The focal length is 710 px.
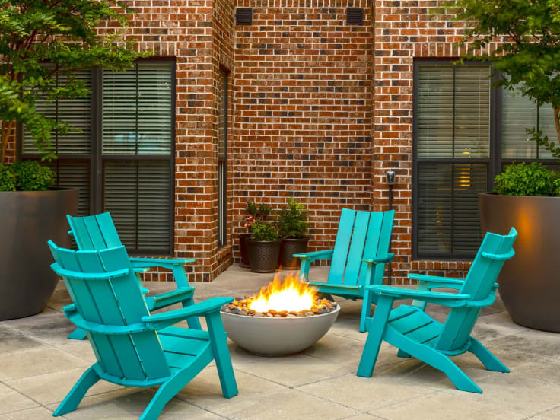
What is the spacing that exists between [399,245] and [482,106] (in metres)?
1.72

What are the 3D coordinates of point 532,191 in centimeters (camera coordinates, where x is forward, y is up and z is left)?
(533, 14, -194)

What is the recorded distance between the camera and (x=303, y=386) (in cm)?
394

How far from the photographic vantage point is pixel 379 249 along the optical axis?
5759 mm

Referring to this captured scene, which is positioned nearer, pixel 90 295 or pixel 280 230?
pixel 90 295

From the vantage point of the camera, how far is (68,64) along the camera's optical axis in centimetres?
624

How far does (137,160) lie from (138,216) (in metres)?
0.60

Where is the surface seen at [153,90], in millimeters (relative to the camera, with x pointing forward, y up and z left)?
(7679, 1287, 1364)

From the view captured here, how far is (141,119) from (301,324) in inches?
160

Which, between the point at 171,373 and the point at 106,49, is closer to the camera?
the point at 171,373

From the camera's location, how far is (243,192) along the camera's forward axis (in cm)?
877

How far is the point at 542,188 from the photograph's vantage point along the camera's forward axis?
5.31 metres

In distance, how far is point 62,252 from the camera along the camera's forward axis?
3.31 metres

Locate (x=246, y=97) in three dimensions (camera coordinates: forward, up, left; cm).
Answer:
(868, 138, 40)

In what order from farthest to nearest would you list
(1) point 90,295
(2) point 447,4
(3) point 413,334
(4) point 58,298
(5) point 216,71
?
1. (5) point 216,71
2. (4) point 58,298
3. (2) point 447,4
4. (3) point 413,334
5. (1) point 90,295

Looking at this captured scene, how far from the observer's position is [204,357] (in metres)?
3.61

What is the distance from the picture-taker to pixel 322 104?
339 inches

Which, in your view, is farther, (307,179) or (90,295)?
(307,179)

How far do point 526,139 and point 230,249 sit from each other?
3719 millimetres

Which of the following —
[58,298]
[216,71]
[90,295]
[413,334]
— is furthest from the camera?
[216,71]

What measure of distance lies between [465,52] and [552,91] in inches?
78.8

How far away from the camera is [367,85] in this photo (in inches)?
336

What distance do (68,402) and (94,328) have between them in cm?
45
